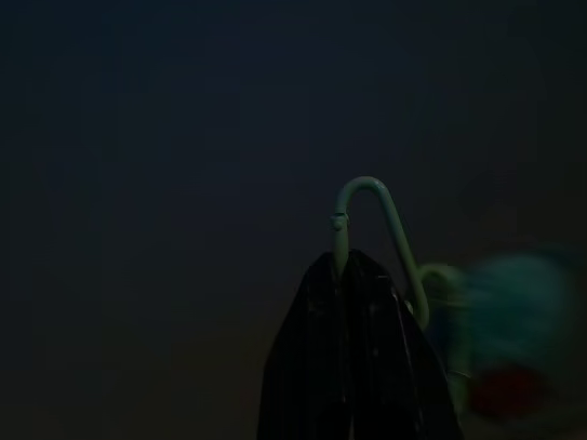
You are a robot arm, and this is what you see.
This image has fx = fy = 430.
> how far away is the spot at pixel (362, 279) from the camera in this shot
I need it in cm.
about 9.0 cm
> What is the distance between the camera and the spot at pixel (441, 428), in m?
about 0.065 m
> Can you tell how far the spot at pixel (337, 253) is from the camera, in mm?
about 104 mm
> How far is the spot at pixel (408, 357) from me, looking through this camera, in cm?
about 7.4 cm
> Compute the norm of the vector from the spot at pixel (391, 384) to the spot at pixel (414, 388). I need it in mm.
about 4 mm
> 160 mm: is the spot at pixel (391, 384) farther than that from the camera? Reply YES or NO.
NO
